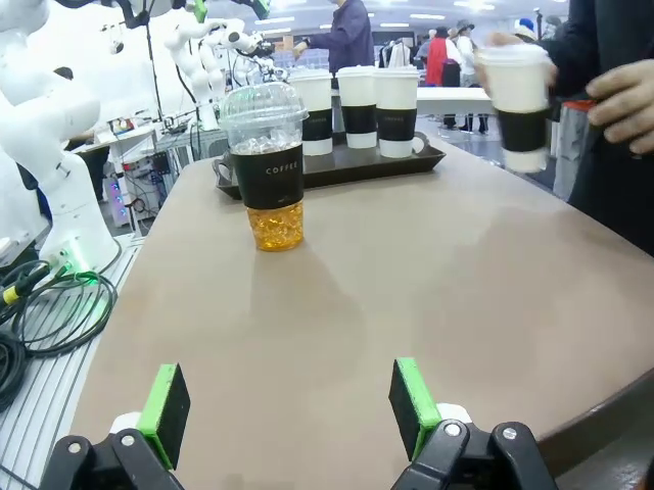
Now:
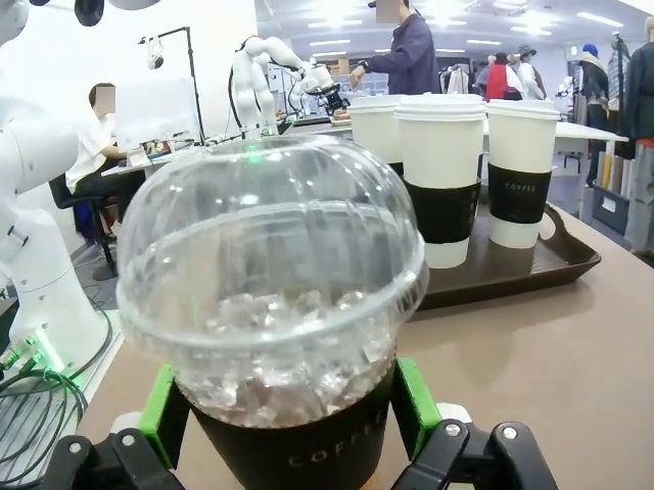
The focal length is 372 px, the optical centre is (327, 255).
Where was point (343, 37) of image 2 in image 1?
[288, 14]
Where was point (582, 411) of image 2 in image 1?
[414, 212]
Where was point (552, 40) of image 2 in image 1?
[495, 14]
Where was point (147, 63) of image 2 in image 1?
[109, 49]
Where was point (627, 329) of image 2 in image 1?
[458, 187]
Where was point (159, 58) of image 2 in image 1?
[120, 44]
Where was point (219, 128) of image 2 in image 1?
[174, 105]
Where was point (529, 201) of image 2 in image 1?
[401, 127]
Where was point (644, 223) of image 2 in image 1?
[571, 177]
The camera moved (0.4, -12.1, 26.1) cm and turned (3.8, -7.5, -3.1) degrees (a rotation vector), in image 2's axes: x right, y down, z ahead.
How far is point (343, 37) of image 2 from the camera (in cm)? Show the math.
Match in image 1: (288, 14)
Lens distortion: too large to triangulate
Estimated depth ≈ 498.2 cm
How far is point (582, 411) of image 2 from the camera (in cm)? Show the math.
Match in image 1: (414, 212)
Lens distortion: too large to triangulate
Estimated depth ≈ 18.9 cm
